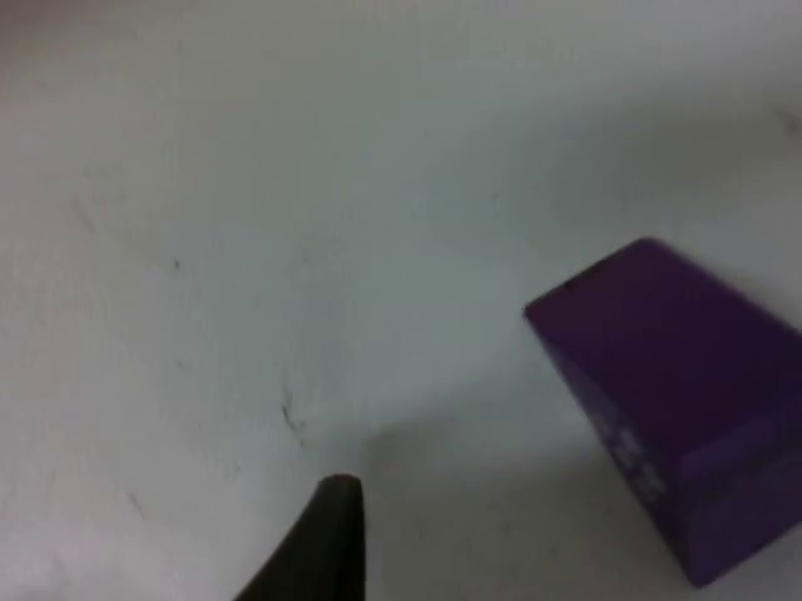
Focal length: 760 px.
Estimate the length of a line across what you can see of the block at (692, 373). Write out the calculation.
True size ≈ 5.5 cm
Edge pixels: (618, 251), (788, 530)
Apparent size = sqrt((788 - 618)^2 + (530 - 251)^2) = 327 px
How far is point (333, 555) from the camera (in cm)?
8.9
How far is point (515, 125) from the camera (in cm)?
14.0
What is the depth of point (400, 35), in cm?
14.0
